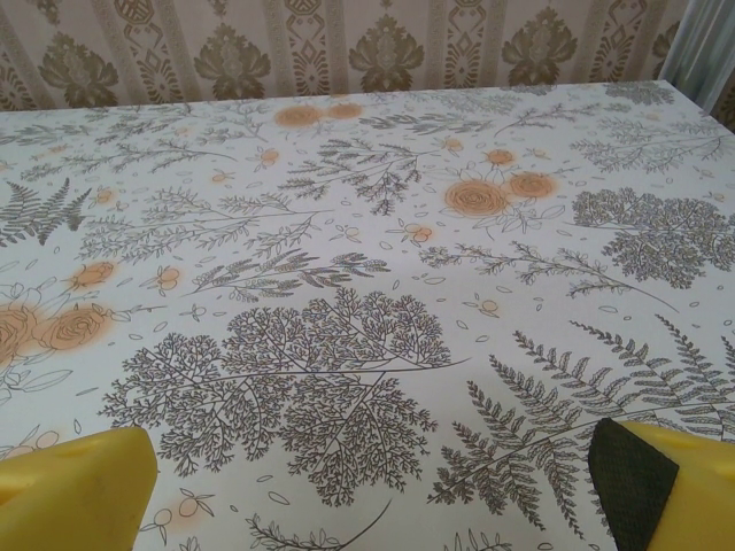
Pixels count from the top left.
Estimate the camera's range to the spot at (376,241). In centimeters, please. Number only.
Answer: 26.6
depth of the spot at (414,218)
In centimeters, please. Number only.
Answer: 28.1
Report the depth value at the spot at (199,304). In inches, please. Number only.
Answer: 9.2
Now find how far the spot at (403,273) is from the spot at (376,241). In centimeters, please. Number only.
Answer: 3.1
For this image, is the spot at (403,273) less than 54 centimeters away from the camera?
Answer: Yep.
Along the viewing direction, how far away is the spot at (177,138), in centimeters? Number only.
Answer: 36.3
